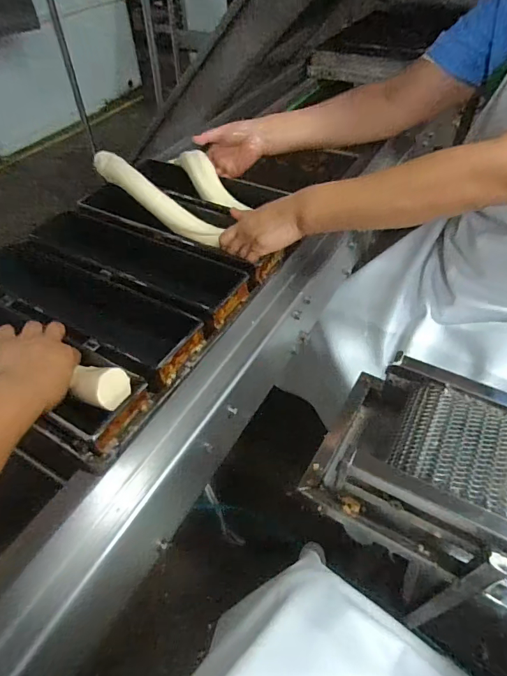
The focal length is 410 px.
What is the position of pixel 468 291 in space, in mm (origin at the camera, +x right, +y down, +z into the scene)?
(395, -83, 775)

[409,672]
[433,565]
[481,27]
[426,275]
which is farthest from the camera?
[426,275]

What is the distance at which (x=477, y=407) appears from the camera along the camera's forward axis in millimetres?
571

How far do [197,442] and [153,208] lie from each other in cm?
42.3

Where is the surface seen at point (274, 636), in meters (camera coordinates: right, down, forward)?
(0.024, 0.346, 0.454)

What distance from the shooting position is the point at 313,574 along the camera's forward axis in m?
0.55

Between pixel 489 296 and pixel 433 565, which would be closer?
pixel 433 565

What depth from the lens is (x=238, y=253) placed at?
0.62 meters

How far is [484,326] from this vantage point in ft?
2.55

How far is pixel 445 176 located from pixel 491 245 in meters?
0.25

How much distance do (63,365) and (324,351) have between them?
555mm

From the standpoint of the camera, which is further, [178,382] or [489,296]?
[489,296]

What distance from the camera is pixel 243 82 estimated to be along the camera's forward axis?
1.51m

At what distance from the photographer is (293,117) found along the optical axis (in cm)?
76.7

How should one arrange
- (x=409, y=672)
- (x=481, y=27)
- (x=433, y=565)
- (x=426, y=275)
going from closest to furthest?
(x=409, y=672)
(x=433, y=565)
(x=481, y=27)
(x=426, y=275)

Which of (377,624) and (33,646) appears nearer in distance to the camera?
(33,646)

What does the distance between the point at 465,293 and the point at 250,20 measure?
118.5cm

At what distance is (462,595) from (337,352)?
466mm

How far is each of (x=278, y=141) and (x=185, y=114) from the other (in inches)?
40.70

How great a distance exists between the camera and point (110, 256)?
71.1 centimetres

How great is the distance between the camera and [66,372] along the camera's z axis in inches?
17.21

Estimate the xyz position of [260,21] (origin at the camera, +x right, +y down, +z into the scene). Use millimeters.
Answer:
(19, -1006, 1375)

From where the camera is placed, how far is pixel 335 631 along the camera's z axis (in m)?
0.48
